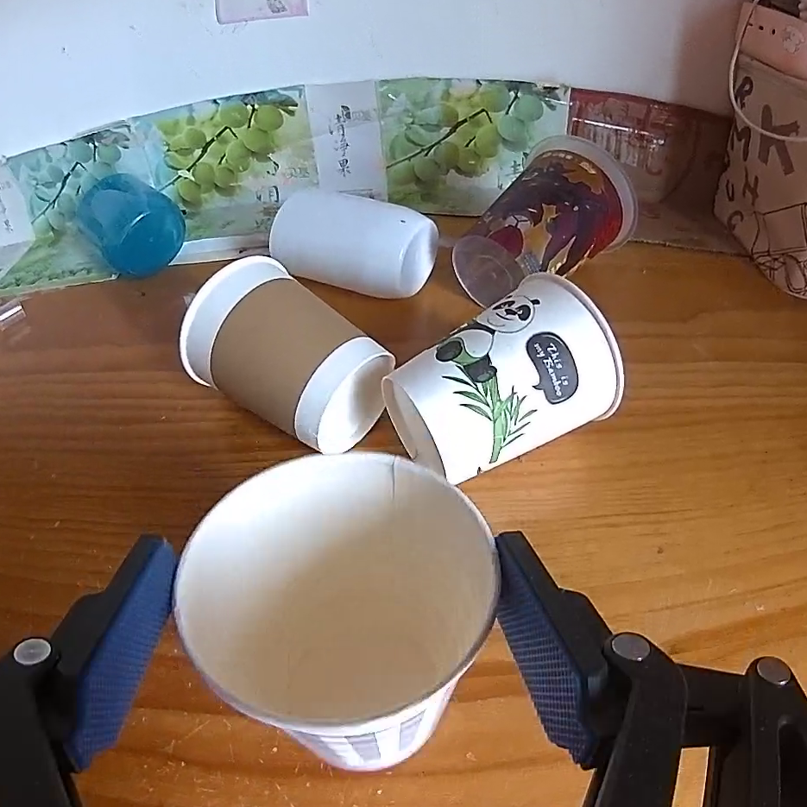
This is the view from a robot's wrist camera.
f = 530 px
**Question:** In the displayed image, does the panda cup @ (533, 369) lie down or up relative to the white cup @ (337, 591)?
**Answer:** up

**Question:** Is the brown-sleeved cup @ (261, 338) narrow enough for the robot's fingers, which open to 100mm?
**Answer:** yes

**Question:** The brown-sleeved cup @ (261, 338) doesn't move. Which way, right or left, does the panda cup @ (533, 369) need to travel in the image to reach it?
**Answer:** left

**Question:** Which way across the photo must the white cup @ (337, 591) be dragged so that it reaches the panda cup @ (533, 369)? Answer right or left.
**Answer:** right

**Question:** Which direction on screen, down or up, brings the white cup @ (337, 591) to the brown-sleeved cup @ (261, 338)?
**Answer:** up

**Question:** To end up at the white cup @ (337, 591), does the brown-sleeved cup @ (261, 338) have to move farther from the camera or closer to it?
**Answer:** closer

